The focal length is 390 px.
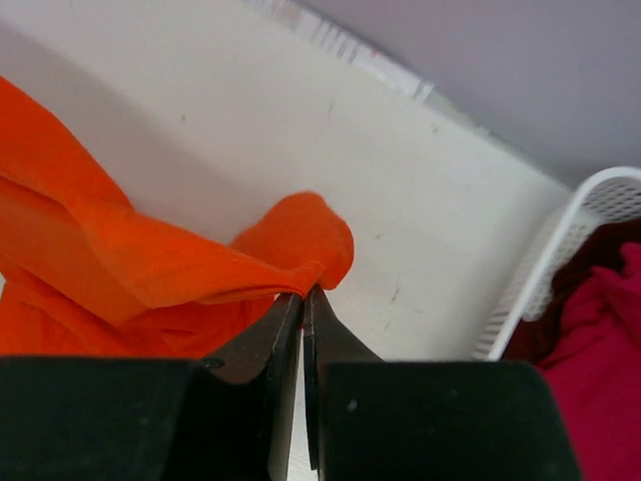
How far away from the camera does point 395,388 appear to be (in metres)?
0.032

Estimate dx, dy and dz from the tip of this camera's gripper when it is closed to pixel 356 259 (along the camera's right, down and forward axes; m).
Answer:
(0.047, -0.002, 0.304)

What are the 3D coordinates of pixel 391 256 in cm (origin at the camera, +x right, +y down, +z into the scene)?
(8.2, 1.1, 45.9)

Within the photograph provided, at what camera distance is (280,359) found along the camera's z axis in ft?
0.252

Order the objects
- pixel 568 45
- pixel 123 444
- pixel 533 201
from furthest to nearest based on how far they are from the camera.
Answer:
1. pixel 533 201
2. pixel 568 45
3. pixel 123 444

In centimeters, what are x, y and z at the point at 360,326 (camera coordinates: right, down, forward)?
(4.4, 9.0, 44.3)

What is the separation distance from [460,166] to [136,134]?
38.7 cm

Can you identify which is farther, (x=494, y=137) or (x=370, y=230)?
(x=494, y=137)

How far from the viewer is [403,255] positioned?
461 millimetres

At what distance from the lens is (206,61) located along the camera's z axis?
0.468 m

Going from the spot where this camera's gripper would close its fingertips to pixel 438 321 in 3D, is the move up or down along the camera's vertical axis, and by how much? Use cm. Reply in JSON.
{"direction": "down", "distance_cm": 7.0}

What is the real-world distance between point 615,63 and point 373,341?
14.16 inches

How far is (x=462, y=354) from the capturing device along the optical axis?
0.451m

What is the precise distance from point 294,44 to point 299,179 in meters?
0.175

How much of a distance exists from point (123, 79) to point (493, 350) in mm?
497

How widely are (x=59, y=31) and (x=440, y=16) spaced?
433mm

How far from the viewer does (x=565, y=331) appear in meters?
0.418

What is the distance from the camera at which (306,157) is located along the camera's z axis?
18.30 inches

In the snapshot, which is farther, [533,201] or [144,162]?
[533,201]

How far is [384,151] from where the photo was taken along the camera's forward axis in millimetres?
477

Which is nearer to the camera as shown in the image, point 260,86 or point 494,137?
point 260,86

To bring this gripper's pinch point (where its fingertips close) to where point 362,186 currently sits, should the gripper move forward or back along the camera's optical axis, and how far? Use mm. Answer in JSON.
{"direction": "forward", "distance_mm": 318}

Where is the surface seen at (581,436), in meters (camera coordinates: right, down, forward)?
(0.249, 0.182, 0.371)

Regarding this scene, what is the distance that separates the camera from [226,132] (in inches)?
18.03

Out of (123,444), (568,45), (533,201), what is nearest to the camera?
(123,444)

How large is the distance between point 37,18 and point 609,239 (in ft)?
2.344

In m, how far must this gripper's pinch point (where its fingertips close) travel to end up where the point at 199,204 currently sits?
0.327
